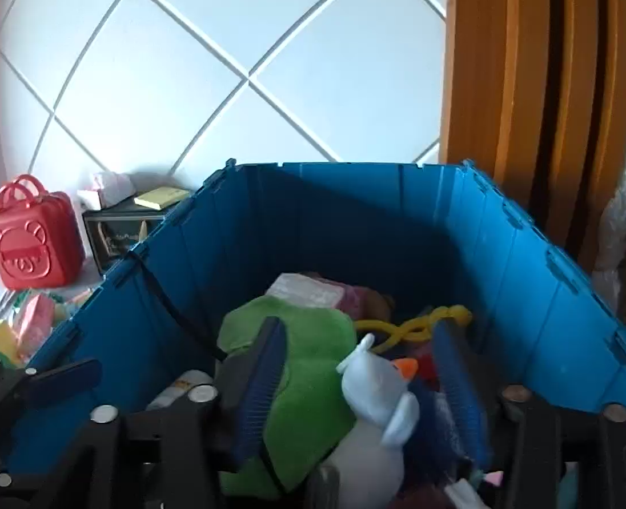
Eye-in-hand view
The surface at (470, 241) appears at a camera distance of 46.6 centimeters.
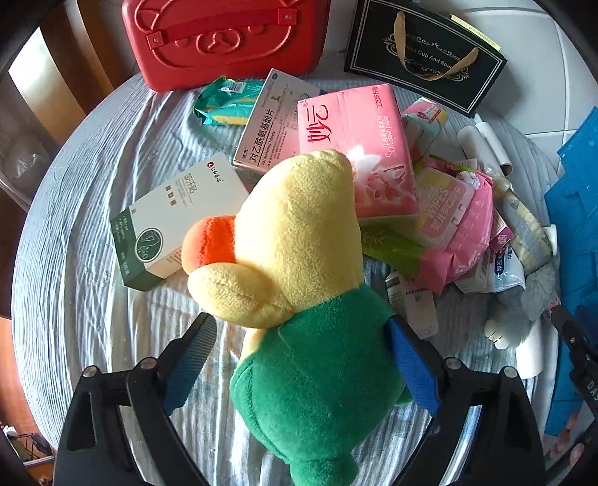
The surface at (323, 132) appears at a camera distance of 16.5 centimeters.
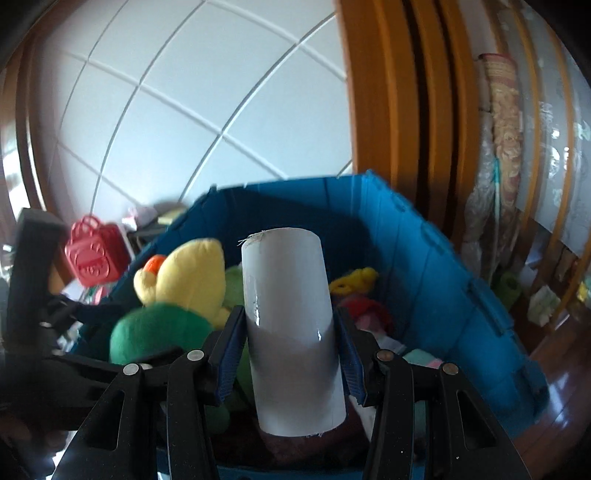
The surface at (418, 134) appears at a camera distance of 54.6 centimeters.
